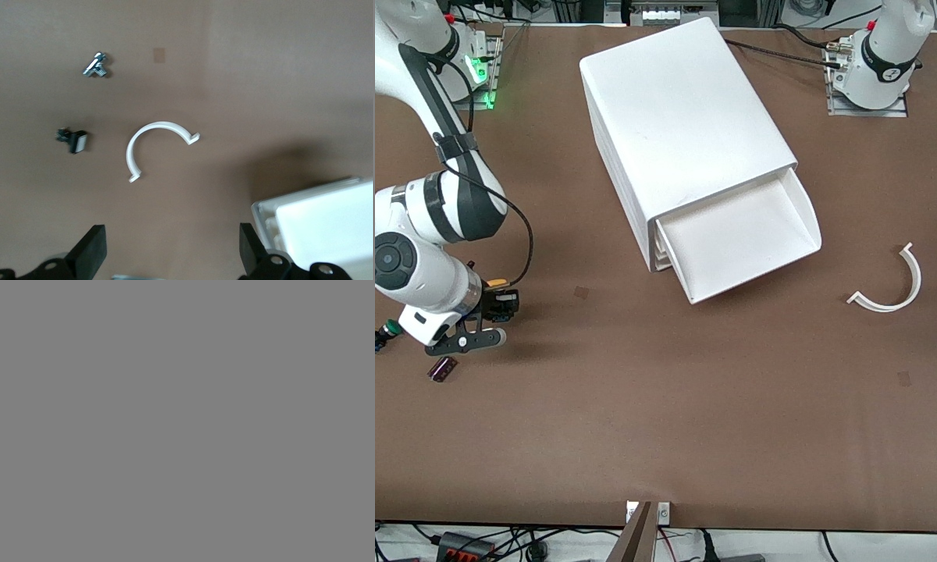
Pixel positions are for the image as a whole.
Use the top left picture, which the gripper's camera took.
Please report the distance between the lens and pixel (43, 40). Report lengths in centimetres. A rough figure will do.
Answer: Measured from the camera, pixel (43, 40) is 46 centimetres away.
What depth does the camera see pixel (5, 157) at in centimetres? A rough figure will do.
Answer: Pixel (5, 157) sits 55 centimetres from the camera.
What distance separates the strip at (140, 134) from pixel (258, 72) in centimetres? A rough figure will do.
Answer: From the strip at (140, 134) to pixel (258, 72) it is 29 centimetres.
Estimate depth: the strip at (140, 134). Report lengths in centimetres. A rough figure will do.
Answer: In camera coordinates, the strip at (140, 134) has a depth of 53 centimetres.
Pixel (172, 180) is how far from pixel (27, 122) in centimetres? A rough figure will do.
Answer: The distance of pixel (27, 122) from pixel (172, 180) is about 36 centimetres.
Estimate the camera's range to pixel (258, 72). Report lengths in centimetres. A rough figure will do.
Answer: Along the camera's viewing axis, pixel (258, 72) is 48 centimetres out.
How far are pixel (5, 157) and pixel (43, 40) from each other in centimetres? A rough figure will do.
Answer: The direct distance between pixel (5, 157) and pixel (43, 40) works out to 30 centimetres.
